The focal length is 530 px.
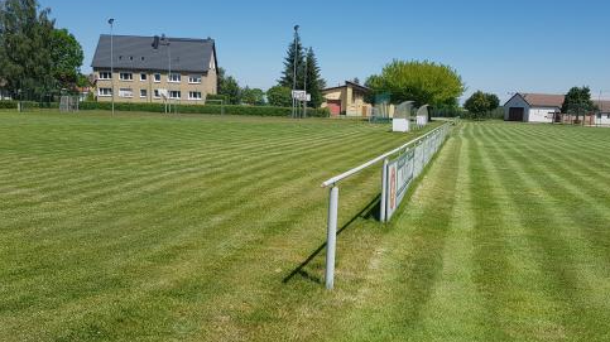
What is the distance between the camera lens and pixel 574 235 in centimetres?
841

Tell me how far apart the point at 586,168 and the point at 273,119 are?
4232 cm

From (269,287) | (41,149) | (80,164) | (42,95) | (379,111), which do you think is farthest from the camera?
(42,95)

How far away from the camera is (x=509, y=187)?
13.5 metres

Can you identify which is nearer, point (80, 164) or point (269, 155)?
point (80, 164)

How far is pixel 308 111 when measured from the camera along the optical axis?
76.0 m

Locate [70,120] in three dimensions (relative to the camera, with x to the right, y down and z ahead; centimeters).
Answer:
(-1749, -376, 3997)

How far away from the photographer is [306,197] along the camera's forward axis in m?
11.1

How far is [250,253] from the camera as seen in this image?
703 centimetres

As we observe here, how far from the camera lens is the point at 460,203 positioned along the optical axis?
1109 centimetres

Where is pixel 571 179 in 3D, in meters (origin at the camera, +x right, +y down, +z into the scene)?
(7.72, 0.26, 15.18)

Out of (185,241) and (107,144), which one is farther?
(107,144)

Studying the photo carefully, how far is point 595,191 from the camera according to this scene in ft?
42.7

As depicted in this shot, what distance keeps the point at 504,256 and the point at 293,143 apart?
18.9 meters

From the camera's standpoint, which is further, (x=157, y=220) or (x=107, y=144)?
(x=107, y=144)

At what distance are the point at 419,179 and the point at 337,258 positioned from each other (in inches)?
315

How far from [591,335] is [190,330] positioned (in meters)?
3.60

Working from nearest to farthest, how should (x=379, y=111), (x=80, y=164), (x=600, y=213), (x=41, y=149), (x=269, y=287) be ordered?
(x=269, y=287) < (x=600, y=213) < (x=80, y=164) < (x=41, y=149) < (x=379, y=111)

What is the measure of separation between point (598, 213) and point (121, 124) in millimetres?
31475

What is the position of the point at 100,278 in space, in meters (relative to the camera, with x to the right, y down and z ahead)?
(-2.26, 1.19, 5.90)

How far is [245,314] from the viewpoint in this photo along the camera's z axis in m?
5.01

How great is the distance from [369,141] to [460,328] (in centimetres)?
2407

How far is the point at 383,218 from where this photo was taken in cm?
888
